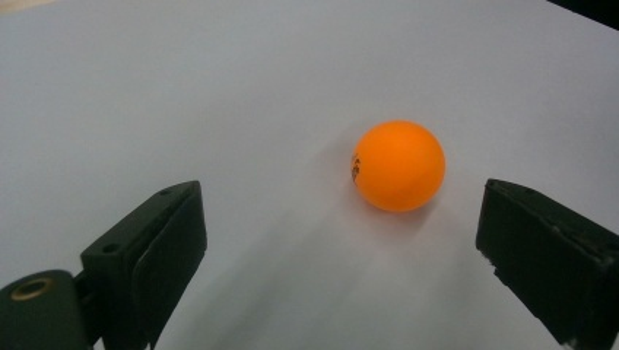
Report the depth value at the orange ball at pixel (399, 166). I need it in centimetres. 12.4 cm
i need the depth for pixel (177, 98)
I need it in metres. 0.177 m
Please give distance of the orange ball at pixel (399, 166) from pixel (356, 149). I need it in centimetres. 2.1 cm
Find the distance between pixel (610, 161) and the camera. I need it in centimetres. 18.6 cm
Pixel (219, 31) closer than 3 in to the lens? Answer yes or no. No
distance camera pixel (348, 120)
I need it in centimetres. 18.2 cm
